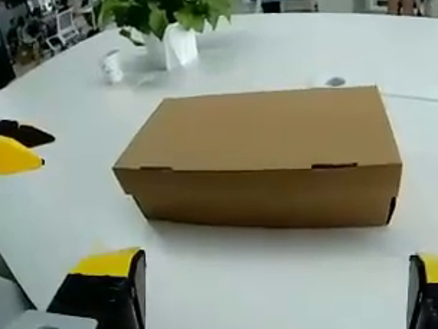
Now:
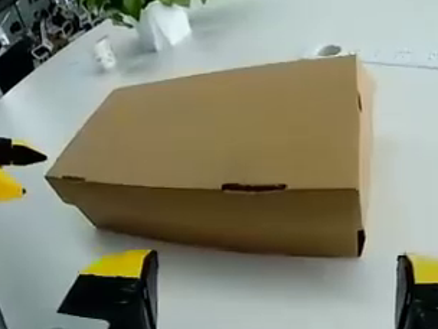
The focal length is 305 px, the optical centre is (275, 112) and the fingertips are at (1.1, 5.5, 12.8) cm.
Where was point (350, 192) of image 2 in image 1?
[395, 167]
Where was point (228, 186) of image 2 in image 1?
[315, 166]
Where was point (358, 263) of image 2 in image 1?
[383, 229]
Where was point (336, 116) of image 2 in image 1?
[368, 126]
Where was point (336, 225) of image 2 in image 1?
[373, 196]
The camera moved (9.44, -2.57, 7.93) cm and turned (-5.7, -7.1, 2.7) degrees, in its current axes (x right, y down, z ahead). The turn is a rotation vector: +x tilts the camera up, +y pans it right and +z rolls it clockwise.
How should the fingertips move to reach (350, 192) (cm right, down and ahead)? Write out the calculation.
Match in image 1: (395, 167)
Lens distortion: too large to triangulate
Depth by eye ~ 15.5 cm
Right of the camera ~ 4.0 cm
Down from the camera ~ 4.3 cm
From the fingertips = (right, down, depth) - fingertips = (4.0, 4.3, 15.5) - (1.1, 5.5, 12.8) = (2.9, -1.2, 2.7) cm
Between the fingers? no
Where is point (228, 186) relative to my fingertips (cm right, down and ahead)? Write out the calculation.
Match in image 1: (315, 166)
Lens distortion: small
With the camera's turn undone = (315, 166) rotated by (5.7, 7.1, -2.7) degrees = (355, 133)
Shift in x = 355 - 228 = 127 px
Pixels from centre = 355 - 275 = 80 px
Depth = (focal length * move right - pixels from centre * move ahead) / shift = (305 * 9.44 - 80 * 7.93) / 127 = (2879.2 - 634.4) / 127 = 2244.8 / 127 = 17.7 cm
Right of the camera ~ -2.8 cm
Down from the camera ~ 4.5 cm
From the fingertips = (right, down, depth) - fingertips = (-2.8, 4.5, 17.7) - (1.1, 5.5, 12.8) = (-3.9, -1.0, 4.9) cm
Between the fingers? no
